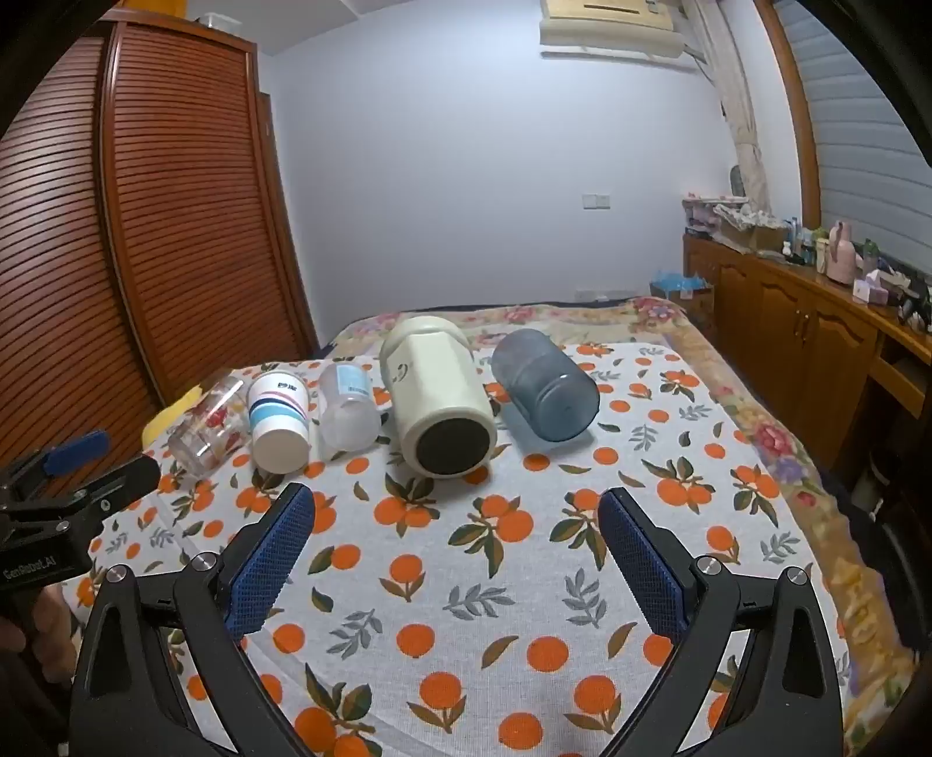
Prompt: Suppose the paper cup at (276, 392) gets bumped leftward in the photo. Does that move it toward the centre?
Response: no

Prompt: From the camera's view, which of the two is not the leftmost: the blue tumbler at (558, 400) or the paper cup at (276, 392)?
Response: the blue tumbler

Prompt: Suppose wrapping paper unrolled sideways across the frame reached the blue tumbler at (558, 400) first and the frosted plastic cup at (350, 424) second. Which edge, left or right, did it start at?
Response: right

